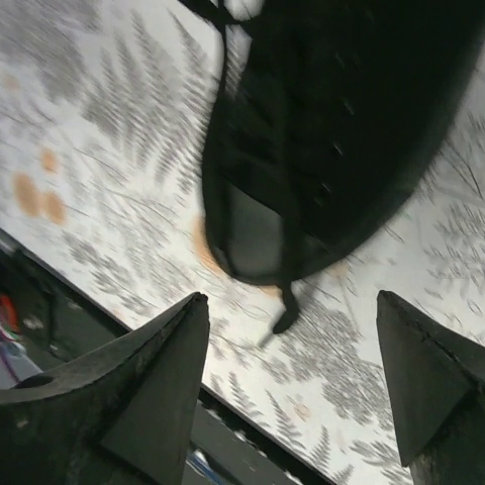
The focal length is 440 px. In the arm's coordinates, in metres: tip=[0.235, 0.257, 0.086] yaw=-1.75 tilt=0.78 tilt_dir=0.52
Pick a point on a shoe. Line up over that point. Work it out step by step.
Shoe: pixel (326, 128)
Spot straight below the gripper: (379, 243)
Error right in the image: about -0.006 m
Error up in the image: about 0.056 m
Image right, in the arm's axes = (cos(yaw), sin(yaw)) = (cos(-1.75), sin(-1.75)) = (-0.178, -0.984)
Image up, in the arm's axes = (-sin(yaw), cos(yaw)) = (0.984, -0.178)
Move = error right * image right + error up * image up = -0.006 * (-0.178, -0.984) + 0.056 * (0.984, -0.178) = (0.056, -0.004) m
Goal = tip + move = (0.235, 0.257) + (0.056, -0.004) = (0.291, 0.253) m
Distance to move = sqrt(0.056^2 + (-0.004)^2) = 0.056 m
Lined up to begin with (within 0.02 m)? 0.056 >= 0.02, so no
